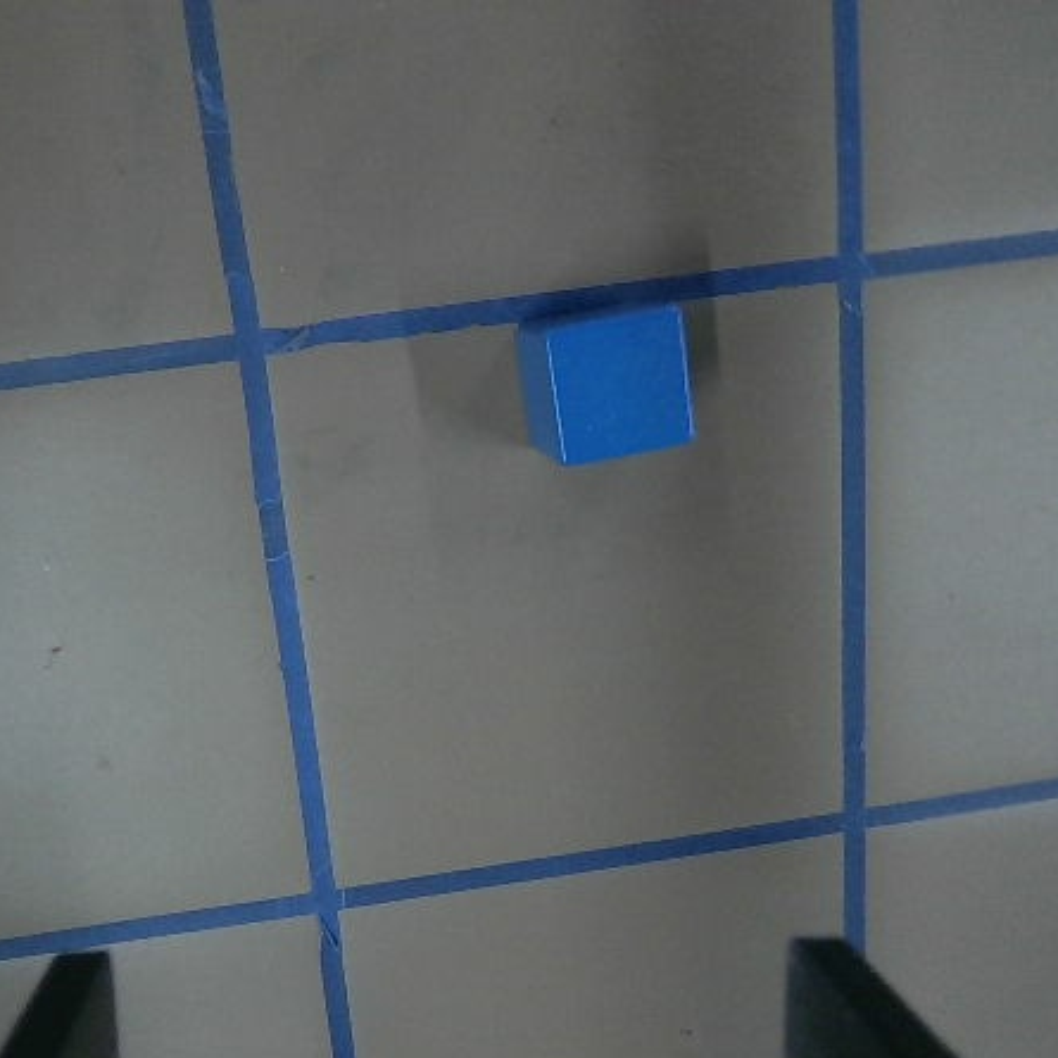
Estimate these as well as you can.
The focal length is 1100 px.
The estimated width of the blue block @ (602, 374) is 61mm.
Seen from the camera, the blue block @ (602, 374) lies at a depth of 383mm.
